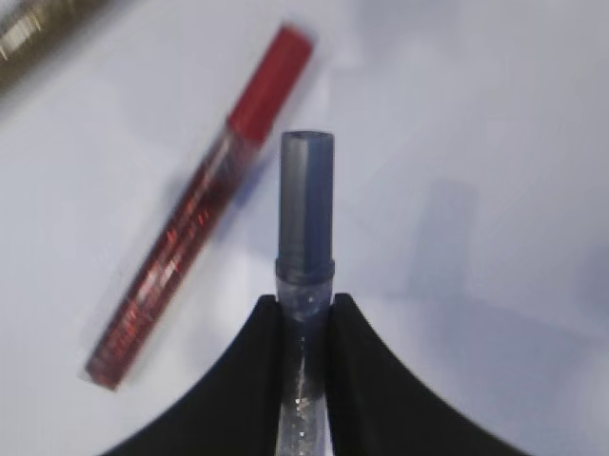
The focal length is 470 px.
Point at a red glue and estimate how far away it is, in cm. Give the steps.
Position in the image: (190, 253)
Opposite edges: (97, 384), (304, 32)
Apparent size = √((304 - 97)² + (384 - 32)²) = 408 px
Actual size ≈ 14.6 cm
Depth = focal length × actual size / apparent size = 470 × 14.6 / 408 = 16.8 cm
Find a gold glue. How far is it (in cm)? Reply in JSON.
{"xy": [33, 27], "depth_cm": 16.0}
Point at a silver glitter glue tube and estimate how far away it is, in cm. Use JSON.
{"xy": [306, 204], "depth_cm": 9.7}
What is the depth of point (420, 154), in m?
0.163
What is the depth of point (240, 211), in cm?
17.0
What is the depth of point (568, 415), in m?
0.174
